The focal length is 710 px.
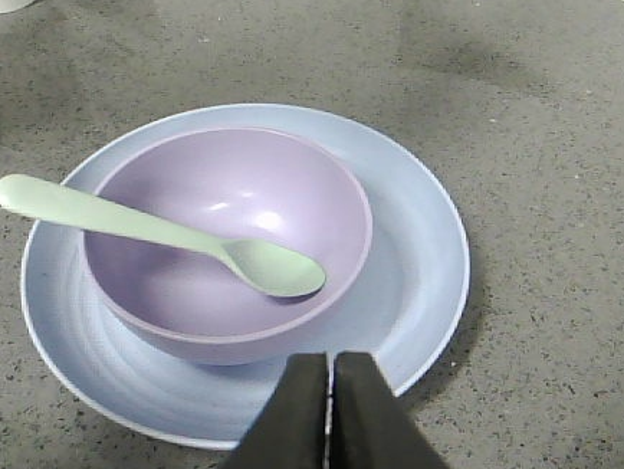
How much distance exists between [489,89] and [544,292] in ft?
0.60

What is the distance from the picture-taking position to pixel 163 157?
37.4cm

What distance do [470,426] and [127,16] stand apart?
1.357ft

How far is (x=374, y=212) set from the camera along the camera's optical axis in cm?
41.5

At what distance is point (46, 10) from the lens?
572 millimetres

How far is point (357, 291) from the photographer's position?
38.1 centimetres

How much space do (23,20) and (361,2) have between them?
26.7 centimetres

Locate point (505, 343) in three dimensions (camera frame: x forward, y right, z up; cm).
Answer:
(37.0, 10.1, -5.7)

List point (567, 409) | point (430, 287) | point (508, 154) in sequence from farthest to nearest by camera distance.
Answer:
1. point (508, 154)
2. point (430, 287)
3. point (567, 409)

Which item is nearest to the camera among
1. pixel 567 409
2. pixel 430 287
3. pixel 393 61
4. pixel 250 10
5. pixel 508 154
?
pixel 567 409

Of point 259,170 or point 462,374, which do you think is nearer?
point 462,374

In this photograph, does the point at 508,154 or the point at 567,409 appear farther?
the point at 508,154

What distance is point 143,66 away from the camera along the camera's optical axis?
52.4cm

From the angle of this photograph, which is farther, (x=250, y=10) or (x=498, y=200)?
(x=250, y=10)

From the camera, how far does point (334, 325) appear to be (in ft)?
1.20

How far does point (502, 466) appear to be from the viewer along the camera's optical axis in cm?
32.5

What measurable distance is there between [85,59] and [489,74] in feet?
0.98

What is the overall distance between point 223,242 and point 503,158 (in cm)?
21.0

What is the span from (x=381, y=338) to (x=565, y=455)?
10.1 centimetres

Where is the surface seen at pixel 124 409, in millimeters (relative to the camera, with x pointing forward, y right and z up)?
(315, -82, -76)

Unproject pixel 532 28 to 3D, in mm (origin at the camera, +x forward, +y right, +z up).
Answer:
(570, 178, 166)

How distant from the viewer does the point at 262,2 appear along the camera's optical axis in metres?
0.59

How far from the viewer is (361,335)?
36.3 cm
